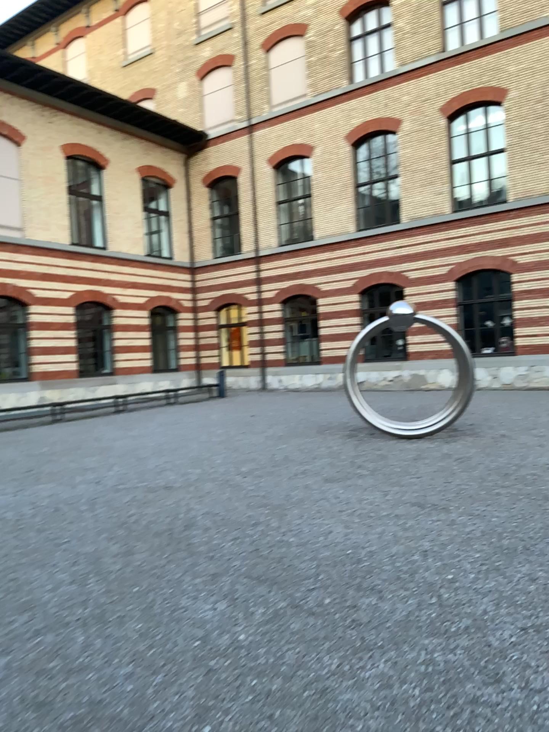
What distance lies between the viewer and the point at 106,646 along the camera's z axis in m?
3.21

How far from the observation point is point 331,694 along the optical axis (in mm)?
2678

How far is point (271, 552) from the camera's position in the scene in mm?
4535

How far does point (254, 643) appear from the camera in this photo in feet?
10.4

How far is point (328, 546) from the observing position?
4586mm

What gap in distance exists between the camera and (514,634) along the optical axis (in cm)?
307

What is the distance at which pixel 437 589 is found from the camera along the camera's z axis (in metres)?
3.69

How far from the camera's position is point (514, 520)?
15.6ft

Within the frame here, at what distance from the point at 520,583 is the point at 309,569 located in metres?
1.34

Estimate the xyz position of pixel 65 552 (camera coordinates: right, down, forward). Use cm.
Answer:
(-161, 151, 475)

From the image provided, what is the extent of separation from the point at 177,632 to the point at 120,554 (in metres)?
1.43

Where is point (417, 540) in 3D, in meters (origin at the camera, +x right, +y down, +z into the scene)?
(1.08, 1.37, 4.57)

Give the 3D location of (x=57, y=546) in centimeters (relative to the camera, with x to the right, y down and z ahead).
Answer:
(-173, 151, 489)

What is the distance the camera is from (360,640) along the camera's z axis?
124 inches
